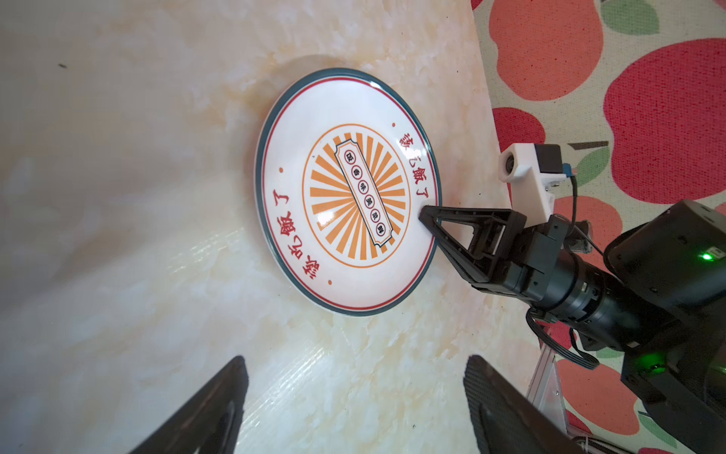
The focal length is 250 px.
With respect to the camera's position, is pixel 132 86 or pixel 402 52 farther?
pixel 402 52

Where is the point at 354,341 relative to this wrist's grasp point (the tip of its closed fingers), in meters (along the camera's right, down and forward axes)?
(-0.002, 0.044, 0.122)

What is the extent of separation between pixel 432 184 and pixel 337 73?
13.5cm

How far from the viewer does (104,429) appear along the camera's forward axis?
0.397 ft

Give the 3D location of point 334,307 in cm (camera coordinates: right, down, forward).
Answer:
(-1.7, 5.8, 18.4)

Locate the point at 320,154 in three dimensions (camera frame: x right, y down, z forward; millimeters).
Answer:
(-28, -48, 195)

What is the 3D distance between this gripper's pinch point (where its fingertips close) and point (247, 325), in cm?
9.8

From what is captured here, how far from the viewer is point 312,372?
19.1 centimetres

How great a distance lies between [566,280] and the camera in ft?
0.69

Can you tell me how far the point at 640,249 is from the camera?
7.54 inches

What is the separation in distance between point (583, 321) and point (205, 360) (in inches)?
11.30

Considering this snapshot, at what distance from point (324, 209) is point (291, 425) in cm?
14.6

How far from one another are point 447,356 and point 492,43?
45.6 centimetres

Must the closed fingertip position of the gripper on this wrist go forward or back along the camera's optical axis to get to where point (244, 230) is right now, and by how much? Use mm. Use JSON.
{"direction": "forward", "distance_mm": 69}

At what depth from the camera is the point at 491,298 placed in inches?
15.03

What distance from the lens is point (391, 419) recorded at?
9.55 inches

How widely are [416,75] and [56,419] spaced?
0.35 m

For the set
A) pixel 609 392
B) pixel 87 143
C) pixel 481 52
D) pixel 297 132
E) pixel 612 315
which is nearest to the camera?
pixel 87 143

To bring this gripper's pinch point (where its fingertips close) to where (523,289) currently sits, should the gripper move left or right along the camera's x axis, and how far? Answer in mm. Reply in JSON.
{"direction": "right", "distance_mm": 128}

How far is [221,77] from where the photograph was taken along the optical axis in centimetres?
15.6

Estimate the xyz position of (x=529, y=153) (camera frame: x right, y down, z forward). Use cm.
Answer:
(16.5, -6.1, 24.3)

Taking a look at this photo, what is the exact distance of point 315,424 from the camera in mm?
191

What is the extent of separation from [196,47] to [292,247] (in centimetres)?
12.6

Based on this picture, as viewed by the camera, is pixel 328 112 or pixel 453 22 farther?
pixel 453 22

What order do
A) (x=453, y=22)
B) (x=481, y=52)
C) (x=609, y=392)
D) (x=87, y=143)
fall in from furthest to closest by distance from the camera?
(x=609, y=392) → (x=481, y=52) → (x=453, y=22) → (x=87, y=143)

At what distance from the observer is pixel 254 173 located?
6.35 inches

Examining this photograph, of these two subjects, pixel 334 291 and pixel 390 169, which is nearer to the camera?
pixel 334 291
